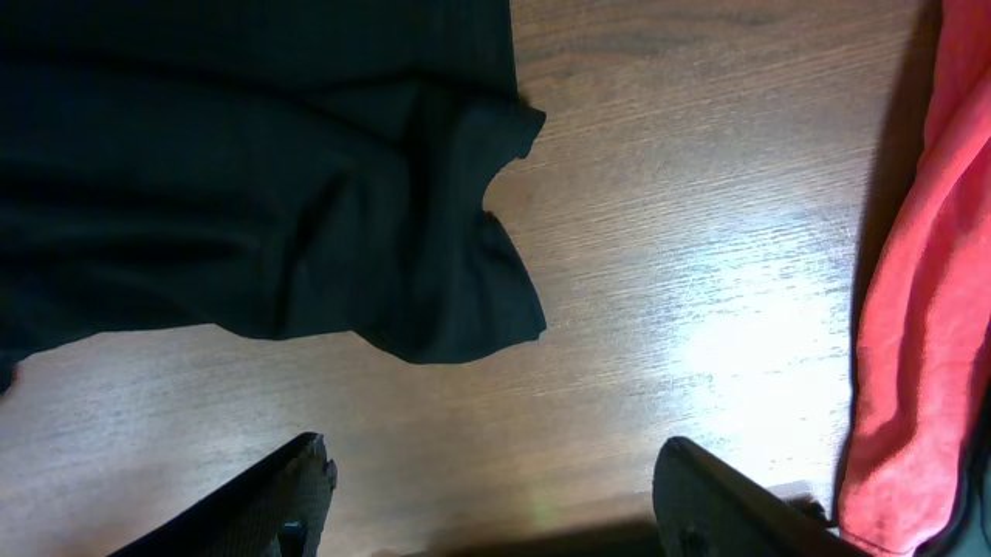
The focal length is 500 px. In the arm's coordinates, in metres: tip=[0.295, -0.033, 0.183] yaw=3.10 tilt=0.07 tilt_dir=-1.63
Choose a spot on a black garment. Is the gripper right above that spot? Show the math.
Black garment: pixel (259, 144)
Going straight down, the gripper lands at: (492, 216)
Offset right in the image ≈ -0.122 m
Offset up in the image ≈ 0.038 m
Image right, in the arm's axes = (cos(yaw), sin(yaw)) = (cos(3.10), sin(3.10)) = (-0.999, 0.042)
Image up, in the arm's axes = (-sin(yaw), cos(yaw)) = (-0.042, -0.999)
Move = offset right · image right + offset up · image up = -0.122 · (-0.999, 0.042) + 0.038 · (-0.042, -0.999) = (0.120, -0.043) m
Target = tip + move = (0.295, -0.033) + (0.120, -0.043) = (0.415, -0.076) m
Length of the move = √(0.120² + (-0.043)²) = 0.127 m
Lined up (within 0.02 m)? 0.127 ≥ 0.02, so no
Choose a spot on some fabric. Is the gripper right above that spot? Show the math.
Fabric: pixel (926, 307)
Going straight down, the gripper lands at: (492, 216)
Offset right in the image ≈ 0.240 m
Offset up in the image ≈ -0.045 m
Image right, in the arm's axes = (cos(yaw), sin(yaw)) = (cos(3.10), sin(3.10)) = (-0.999, 0.042)
Image up, in the arm's axes = (-sin(yaw), cos(yaw)) = (-0.042, -0.999)
Move = offset right · image right + offset up · image up = 0.240 · (-0.999, 0.042) + (-0.045) · (-0.042, -0.999) = (-0.238, 0.055) m
Target = tip + move = (0.295, -0.033) + (-0.238, 0.055) = (0.057, 0.022) m
Length of the move = √((-0.238)² + 0.055²) = 0.244 m
Lined up (within 0.02 m)? 0.244 ≥ 0.02, so no
